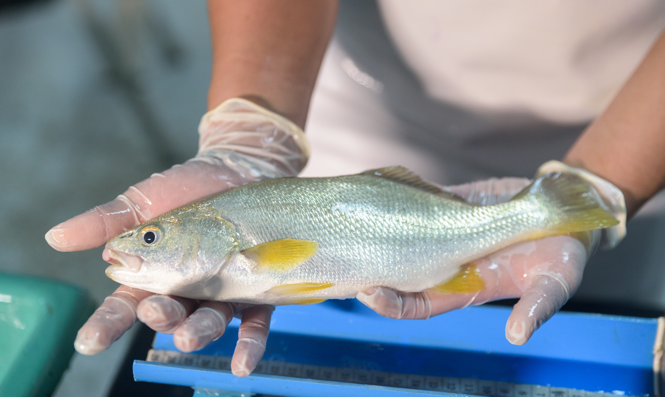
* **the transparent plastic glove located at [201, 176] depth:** 30.6 centimetres
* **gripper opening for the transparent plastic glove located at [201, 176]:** 10.1 centimetres
